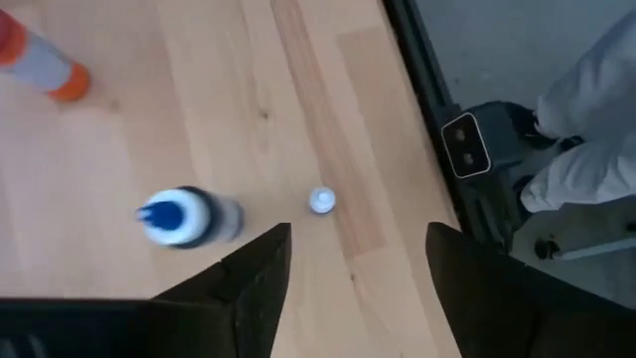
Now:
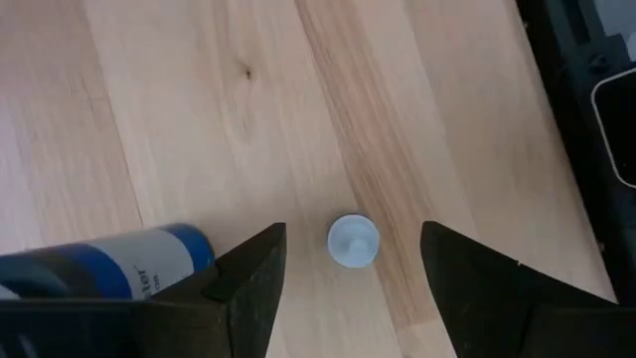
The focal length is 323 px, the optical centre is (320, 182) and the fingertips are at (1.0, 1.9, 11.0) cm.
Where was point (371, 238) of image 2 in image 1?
[331, 198]
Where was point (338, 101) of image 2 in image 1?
[315, 133]
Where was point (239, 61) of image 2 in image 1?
[261, 109]
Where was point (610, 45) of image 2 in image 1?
[454, 107]
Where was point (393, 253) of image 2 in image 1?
[343, 212]
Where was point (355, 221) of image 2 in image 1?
[322, 190]
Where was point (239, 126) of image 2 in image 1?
[260, 145]
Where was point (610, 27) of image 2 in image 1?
[456, 100]
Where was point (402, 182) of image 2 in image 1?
[349, 174]
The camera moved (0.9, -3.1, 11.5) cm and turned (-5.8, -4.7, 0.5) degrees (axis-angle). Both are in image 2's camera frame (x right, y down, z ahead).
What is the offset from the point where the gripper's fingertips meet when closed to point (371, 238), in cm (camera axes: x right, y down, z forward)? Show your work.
Same point in image 1: (331, 198)
Lens distortion: small
Corrected for the turn = (331, 198) rotated by (5.8, 4.7, -0.5) degrees = (358, 165)
Shift in y = 165 - 238 = -73 px
Pixels from centre = 165 - 182 = -17 px
Depth = (focal length * move down - pixels from centre * move ahead) / shift = (323 * (-3.1) - (-17) * 11.5) / (-73) = (-1001.3 - (-195.5)) / (-73) = -805.8 / (-73) = 11.0 cm
Right of the camera = (x - centre x) * depth / focal length = (371 - 320) * 11.0 / 323 = 1.7 cm
Down from the camera = (y - centre y) * depth / focal length = (238 - 182) * 11.0 / 323 = 1.9 cm
Offset = (right, down, depth) - fingertips = (1.7, 1.9, 11.0) - (1.0, 1.9, 11.0) = (0.7, 0.0, 0.0) cm
Between the fingers? yes
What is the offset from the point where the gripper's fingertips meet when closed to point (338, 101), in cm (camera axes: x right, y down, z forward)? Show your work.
Same point in image 1: (315, 133)
Lens distortion: small
Corrected for the turn = (315, 133) rotated by (5.8, 4.7, -0.5) degrees = (341, 99)
Shift in x = 341 - 338 = 3 px, too small to triangulate
Depth by eye ≈ 14.7 cm
Right of the camera = (x - centre x) * depth / focal length = (338 - 320) * 14.7 / 323 = 0.8 cm
Down from the camera = (y - centre y) * depth / focal length = (101 - 182) * 14.7 / 323 = -3.7 cm
Offset = (right, down, depth) - fingertips = (0.8, -3.7, 14.7) - (1.0, 1.9, 11.0) = (-0.2, -5.6, 3.7) cm
Between the fingers? no
